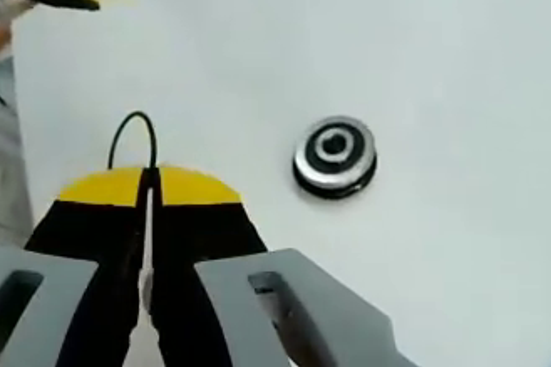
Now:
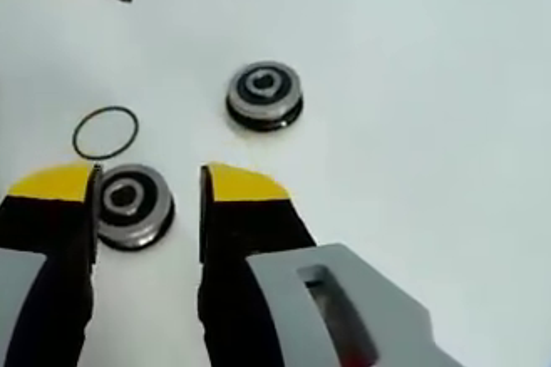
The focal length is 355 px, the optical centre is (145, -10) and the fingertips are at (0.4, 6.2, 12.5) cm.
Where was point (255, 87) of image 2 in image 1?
[325, 153]
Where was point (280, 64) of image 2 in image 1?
[350, 119]
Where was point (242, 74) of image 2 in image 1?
[309, 136]
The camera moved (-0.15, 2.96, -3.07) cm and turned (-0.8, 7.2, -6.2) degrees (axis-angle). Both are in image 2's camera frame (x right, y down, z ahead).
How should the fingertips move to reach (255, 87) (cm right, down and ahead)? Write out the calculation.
In image 1: (325, 153)
Lens distortion: too large to triangulate
Depth ~ 18.4 cm
Right of the camera ~ 6.1 cm
Down from the camera ~ 5.4 cm
From the fingertips = (right, down, depth) - fingertips = (6.1, 5.4, 18.4) - (0.4, 6.2, 12.5) = (5.7, -0.8, 5.9) cm
Between the fingers? no
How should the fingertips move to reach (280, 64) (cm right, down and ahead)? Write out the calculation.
In image 1: (350, 119)
Lens distortion: too large to triangulate
Depth ~ 19.4 cm
Right of the camera ~ 7.9 cm
Down from the camera ~ 4.3 cm
From the fingertips = (right, down, depth) - fingertips = (7.9, 4.3, 19.4) - (0.4, 6.2, 12.5) = (7.5, -1.9, 6.9) cm
Between the fingers? no
